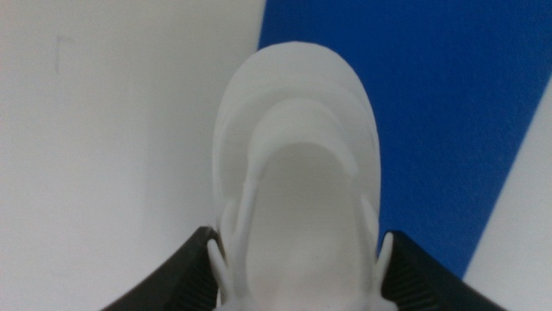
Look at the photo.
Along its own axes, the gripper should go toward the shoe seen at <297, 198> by 0.0 cm to the right and 1.4 cm up.
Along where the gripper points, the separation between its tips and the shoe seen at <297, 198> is 1.4 cm.
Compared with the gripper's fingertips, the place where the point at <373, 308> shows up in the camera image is lower.
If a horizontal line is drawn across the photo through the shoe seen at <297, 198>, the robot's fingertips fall below it.
